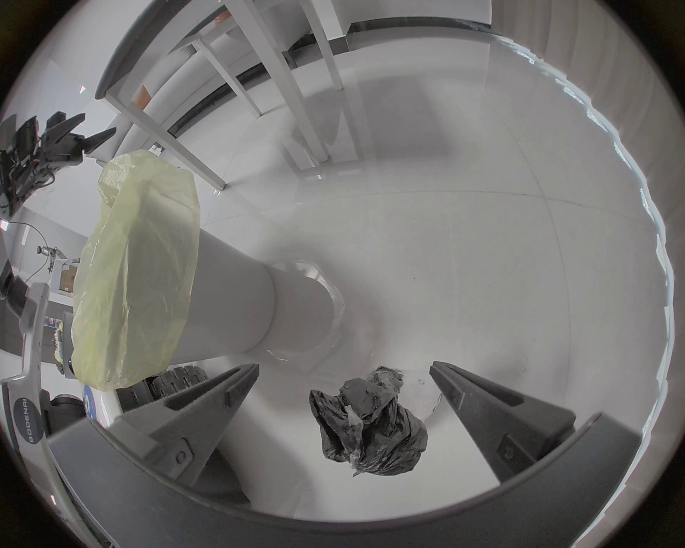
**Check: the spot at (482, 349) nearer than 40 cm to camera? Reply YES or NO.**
YES

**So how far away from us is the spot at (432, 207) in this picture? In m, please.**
approximately 0.269 m

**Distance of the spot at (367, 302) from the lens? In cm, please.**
approximately 26.4 cm

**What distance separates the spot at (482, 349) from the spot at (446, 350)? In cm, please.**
approximately 5.2 cm

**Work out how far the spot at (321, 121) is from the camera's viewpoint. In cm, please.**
approximately 41.4 cm

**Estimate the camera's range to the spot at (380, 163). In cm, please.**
approximately 32.0 cm

